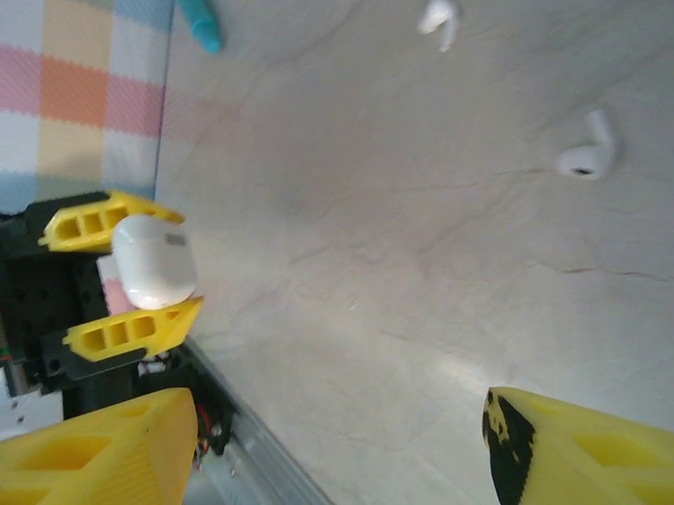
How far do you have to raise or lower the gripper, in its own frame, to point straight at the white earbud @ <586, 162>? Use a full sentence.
For the arm to point straight at the white earbud @ <586, 162>, its up/down shift in the end effector's frame is 1.1 inches up.

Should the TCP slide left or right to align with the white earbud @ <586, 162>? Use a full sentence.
To center on the white earbud @ <586, 162>, the arm must translate right.

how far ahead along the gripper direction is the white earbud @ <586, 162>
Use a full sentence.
Along where the gripper points, the separation between its tips and the white earbud @ <586, 162> is 4.4 inches.

